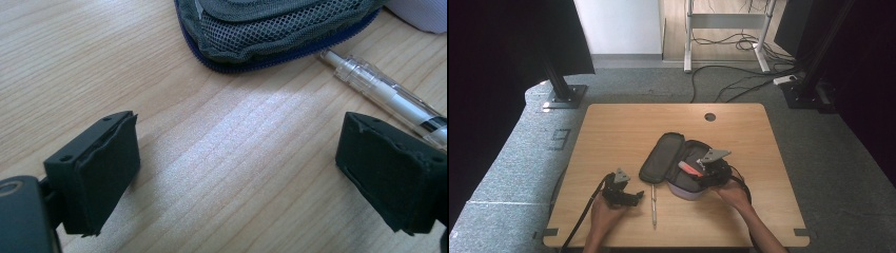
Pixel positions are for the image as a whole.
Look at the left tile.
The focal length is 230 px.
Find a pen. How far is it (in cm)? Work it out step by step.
Location: (391, 97)
Endpoints: (379, 106), (396, 83)
Apparent size = sqrt((396 - 379)^2 + (106 - 83)^2) = 29 px
Real size ≈ 1.3 cm
Distance = focal length * real size / apparent size = 230 * 1.3 / 29 = 10.3 cm
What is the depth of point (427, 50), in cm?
12.6
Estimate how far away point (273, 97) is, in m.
0.112
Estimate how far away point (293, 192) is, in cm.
9.4
